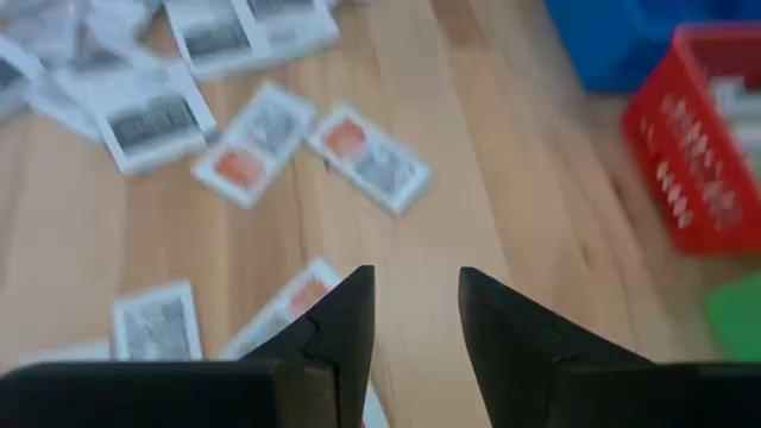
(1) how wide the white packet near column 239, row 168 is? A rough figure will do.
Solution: approximately 0.03 meters
